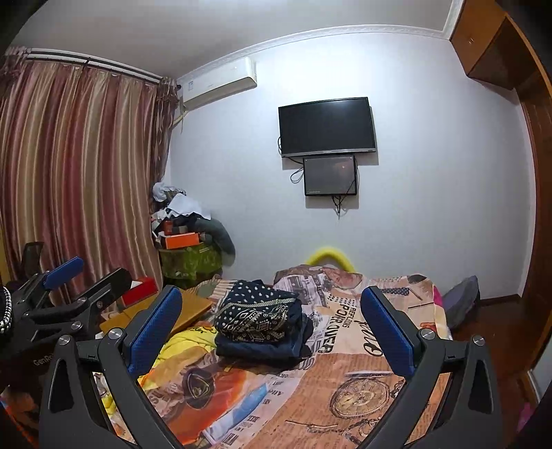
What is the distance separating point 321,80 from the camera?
4.584 ft

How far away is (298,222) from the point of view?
1.687m

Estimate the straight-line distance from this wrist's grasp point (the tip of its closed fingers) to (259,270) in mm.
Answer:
1797

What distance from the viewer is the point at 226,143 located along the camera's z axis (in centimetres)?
183.3

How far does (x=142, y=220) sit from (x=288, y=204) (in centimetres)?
130.8

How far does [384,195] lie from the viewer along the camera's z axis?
138.4 cm

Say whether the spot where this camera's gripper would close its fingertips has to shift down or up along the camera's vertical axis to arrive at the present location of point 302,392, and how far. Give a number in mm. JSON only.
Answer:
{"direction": "down", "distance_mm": 328}

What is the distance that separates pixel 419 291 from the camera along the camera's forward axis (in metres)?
0.710

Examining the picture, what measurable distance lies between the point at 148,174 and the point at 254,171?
1077 millimetres

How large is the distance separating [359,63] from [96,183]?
2366 millimetres

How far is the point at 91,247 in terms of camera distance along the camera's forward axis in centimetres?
122.0

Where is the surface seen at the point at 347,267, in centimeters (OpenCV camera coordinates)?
(60.5, 29.3, 155.7)

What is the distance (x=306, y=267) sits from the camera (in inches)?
37.78

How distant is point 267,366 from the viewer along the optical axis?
52.1cm

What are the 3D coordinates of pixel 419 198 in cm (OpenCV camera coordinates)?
(109.9, -22.6, 127.1)

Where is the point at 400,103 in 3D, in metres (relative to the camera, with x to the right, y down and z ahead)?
(0.997, -0.960, 1.191)

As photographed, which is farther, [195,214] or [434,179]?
[195,214]

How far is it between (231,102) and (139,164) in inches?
41.76

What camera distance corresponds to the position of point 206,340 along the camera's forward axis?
23.42 inches

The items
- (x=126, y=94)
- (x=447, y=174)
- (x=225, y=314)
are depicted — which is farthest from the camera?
(x=126, y=94)

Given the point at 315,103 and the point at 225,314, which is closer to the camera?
the point at 225,314

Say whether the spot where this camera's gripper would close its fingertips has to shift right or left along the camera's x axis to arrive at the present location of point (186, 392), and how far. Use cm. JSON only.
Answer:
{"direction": "left", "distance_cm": 21.8}

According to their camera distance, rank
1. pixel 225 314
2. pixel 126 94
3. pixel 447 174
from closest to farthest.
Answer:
pixel 225 314 → pixel 447 174 → pixel 126 94

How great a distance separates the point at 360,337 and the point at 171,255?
159.9 centimetres

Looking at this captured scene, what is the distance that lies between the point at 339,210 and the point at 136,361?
5.252ft

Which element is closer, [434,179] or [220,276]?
[434,179]

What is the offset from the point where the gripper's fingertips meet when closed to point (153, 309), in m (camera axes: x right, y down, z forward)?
(-0.058, 0.003, -0.041)
